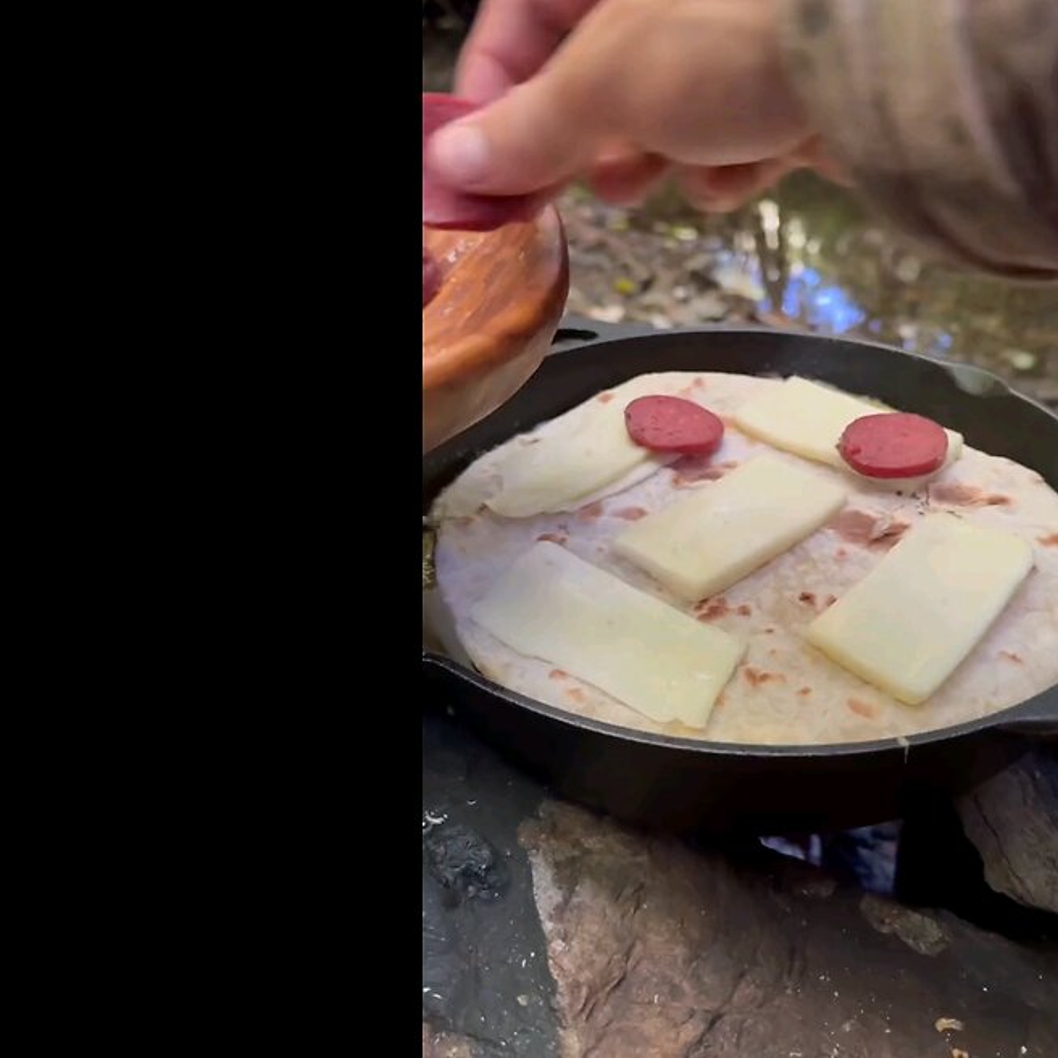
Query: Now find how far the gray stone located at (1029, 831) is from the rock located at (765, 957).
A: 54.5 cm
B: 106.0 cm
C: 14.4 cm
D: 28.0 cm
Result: C
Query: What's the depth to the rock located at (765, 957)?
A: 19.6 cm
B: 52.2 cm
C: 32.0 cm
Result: B
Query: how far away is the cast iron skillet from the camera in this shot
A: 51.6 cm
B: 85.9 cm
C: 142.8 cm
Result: A
